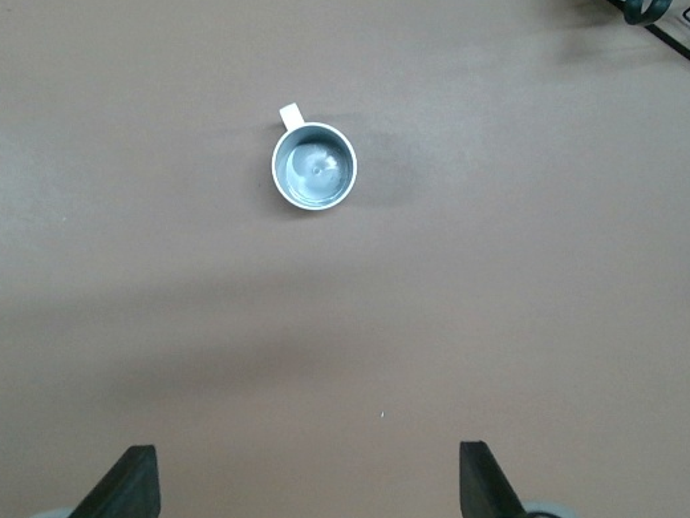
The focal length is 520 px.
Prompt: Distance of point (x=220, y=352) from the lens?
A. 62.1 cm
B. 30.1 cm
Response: A.

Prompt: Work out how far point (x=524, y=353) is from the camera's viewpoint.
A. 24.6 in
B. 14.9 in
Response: A.

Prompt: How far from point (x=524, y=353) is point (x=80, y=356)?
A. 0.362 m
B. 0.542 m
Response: B.

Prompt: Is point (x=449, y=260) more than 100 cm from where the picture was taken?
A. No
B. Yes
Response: A.

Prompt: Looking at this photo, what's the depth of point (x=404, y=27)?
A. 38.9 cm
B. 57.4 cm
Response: B.

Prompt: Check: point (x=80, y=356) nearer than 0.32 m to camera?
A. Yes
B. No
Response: B.

